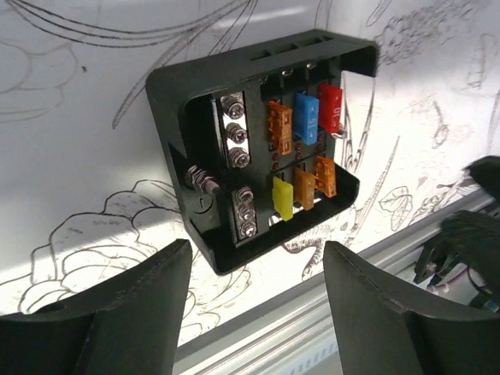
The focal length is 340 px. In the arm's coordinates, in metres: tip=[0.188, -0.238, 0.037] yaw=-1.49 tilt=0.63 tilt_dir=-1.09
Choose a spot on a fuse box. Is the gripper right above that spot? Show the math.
Fuse box: at (247, 115)
Going straight down, the gripper lands at: (237, 237)
Offset right in the picture ≈ 0.006 m
Offset up in the picture ≈ 0.058 m
Picture right, in the arm's axes = (cos(yaw), sin(yaw)) = (cos(-1.49), sin(-1.49)) = (0.081, -0.997)
Picture up, in the arm's axes = (-sin(yaw), cos(yaw)) = (0.997, 0.081)
Move = offset right × picture right + offset up × picture up = 0.006 × (0.081, -0.997) + 0.058 × (0.997, 0.081) = (0.058, -0.001) m
Goal = tip + move = (0.188, -0.238) + (0.058, -0.001) = (0.246, -0.239) m
Distance to move = √(0.058² + (-0.001)²) = 0.058 m
Lined up (within 0.02 m)? 0.058 ≥ 0.02, so no
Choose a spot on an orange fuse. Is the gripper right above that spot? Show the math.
Orange fuse: at (279, 119)
Going straight down, the gripper lands at: (237, 237)
Offset right in the picture ≈ 0.017 m
Offset up in the picture ≈ 0.055 m
Picture right, in the arm's axes = (cos(yaw), sin(yaw)) = (cos(-1.49), sin(-1.49)) = (0.081, -0.997)
Picture up, in the arm's axes = (-sin(yaw), cos(yaw)) = (0.997, 0.081)
Move = offset right × picture right + offset up × picture up = 0.017 × (0.081, -0.997) + 0.055 × (0.997, 0.081) = (0.056, -0.012) m
Goal = tip + move = (0.188, -0.238) + (0.056, -0.012) = (0.244, -0.250) m
Distance to move = √(0.056² + (-0.012)²) = 0.057 m
Lined up (within 0.02 m)? 0.057 ≥ 0.02, so no
